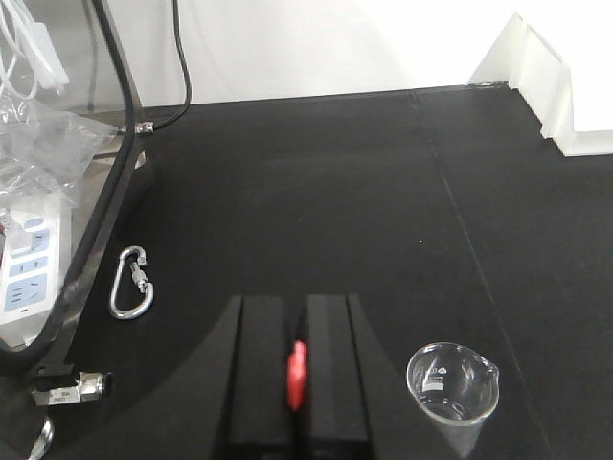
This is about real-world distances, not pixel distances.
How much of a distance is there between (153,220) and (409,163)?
1.082 ft

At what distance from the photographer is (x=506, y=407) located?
1.214 ft

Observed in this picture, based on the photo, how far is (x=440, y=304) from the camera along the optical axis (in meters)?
0.448

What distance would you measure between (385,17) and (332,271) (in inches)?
15.93

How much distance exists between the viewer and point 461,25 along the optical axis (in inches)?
27.29

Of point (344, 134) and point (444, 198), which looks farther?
point (344, 134)

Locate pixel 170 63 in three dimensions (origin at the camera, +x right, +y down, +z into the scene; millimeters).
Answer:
(-191, -222, 729)

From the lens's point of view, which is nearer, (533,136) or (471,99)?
(533,136)

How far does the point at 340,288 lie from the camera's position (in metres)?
0.472

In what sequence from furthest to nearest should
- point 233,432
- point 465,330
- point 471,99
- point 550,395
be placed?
point 471,99 > point 465,330 > point 550,395 > point 233,432

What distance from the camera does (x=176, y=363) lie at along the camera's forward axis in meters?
0.422

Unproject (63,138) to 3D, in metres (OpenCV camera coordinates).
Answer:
(-0.251, -0.076, 0.518)

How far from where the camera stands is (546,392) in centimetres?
37.6

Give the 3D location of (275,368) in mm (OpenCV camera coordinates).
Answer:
(-4, 30, 89)

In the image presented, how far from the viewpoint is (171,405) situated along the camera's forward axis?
74 mm

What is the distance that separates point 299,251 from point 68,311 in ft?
0.751

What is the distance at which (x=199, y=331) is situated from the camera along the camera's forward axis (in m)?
0.447

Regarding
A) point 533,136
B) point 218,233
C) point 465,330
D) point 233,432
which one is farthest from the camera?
point 533,136

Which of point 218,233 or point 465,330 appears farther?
point 218,233

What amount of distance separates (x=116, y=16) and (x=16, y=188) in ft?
1.122

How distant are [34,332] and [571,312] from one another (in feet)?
1.515

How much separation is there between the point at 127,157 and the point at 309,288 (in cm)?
28.1

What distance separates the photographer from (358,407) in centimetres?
7.7
